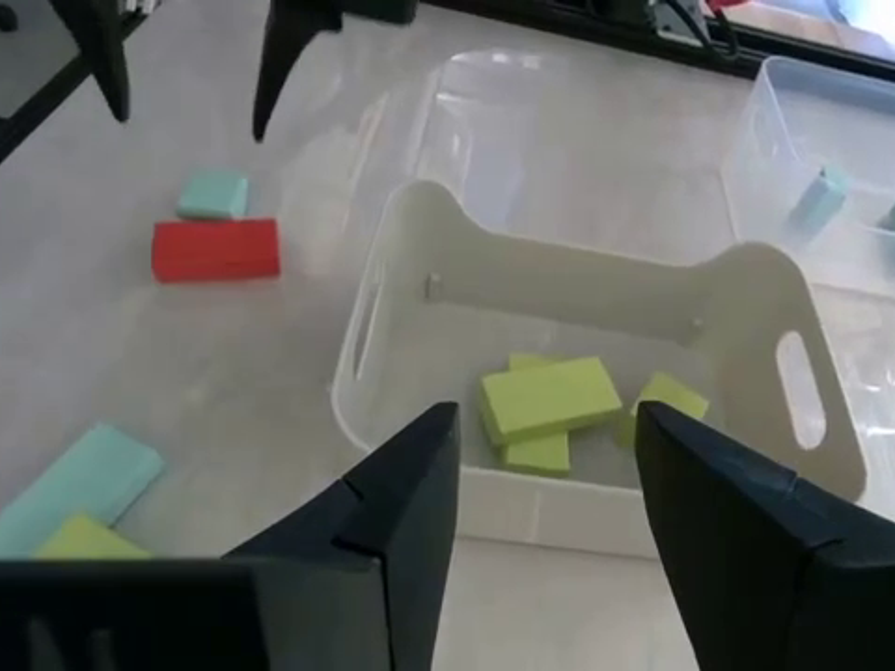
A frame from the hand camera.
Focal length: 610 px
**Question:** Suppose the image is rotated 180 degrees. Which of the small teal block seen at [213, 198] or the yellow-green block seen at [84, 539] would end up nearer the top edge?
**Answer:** The yellow-green block

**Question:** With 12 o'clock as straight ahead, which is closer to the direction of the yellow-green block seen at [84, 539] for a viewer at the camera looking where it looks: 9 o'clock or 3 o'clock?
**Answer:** 9 o'clock

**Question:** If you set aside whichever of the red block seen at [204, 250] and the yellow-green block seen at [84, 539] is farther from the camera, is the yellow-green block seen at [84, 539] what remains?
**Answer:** Yes

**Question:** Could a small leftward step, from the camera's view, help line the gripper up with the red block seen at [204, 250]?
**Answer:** Yes

